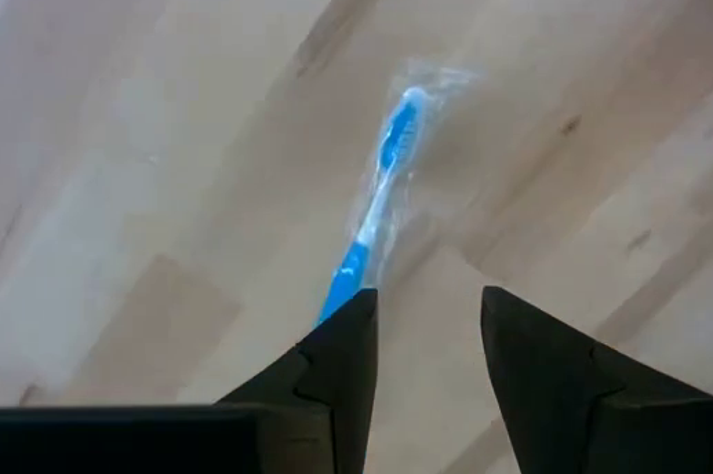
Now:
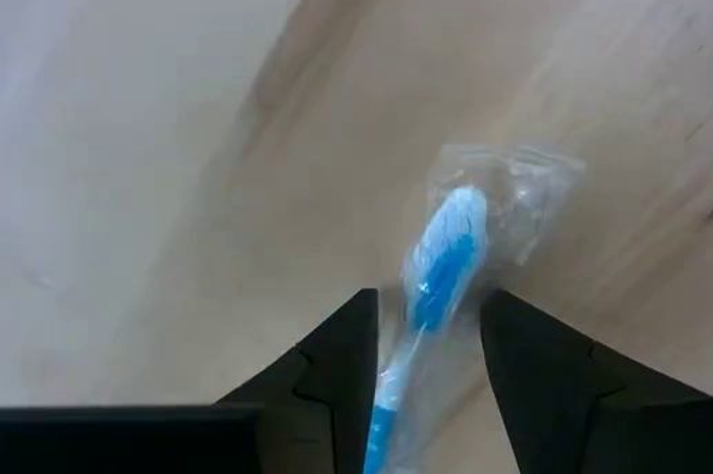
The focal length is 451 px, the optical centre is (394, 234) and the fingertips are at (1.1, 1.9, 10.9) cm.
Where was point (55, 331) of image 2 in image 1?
[151, 197]
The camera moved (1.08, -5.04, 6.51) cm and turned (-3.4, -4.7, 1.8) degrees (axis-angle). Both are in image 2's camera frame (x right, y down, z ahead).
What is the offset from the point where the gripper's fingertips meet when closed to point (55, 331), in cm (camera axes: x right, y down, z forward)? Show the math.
In image 1: (151, 197)
Lens distortion: small
With the camera's turn undone = (151, 197) rotated by (3.4, 4.7, -1.8) degrees = (194, 179)
Disparity in y = 179 − 331 = -152 px
Pixels from centre = 179 − 234 = -55 px
Depth = (focal length × move down − pixels from centre × move ahead) ÷ disparity = (451 × (-5.04) − (-55) × 6.51) ÷ (-152) = (-2273.04 − (-358.05)) ÷ (-152) = -1914.99 ÷ (-152) = 12.6 cm
Right of the camera = (x − centre x) × depth ÷ focal length = (55 − 394) × 12.6 ÷ 451 = -9.5 cm
Down from the camera = (y − centre y) × depth ÷ focal length = (331 − 234) × 12.6 ÷ 451 = 2.7 cm
Offset = (right, down, depth) − fingertips = (-9.5, 2.7, 12.6) − (1.1, 1.9, 10.9) = (-10.6, 0.8, 1.7) cm
Between the fingers? no
